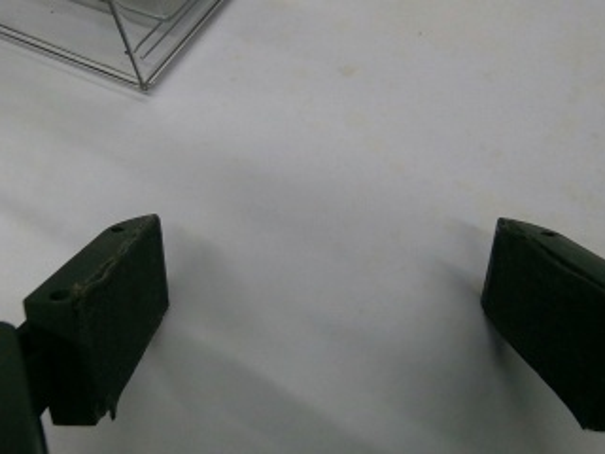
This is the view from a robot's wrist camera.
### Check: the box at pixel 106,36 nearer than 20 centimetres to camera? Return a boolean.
true

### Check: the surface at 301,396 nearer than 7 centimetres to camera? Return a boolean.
false

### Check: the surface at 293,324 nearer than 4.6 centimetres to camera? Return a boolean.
false

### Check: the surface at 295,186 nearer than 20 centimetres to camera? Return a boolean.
true

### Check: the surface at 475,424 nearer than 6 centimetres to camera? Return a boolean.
false

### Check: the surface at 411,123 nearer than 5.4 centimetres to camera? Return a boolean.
false

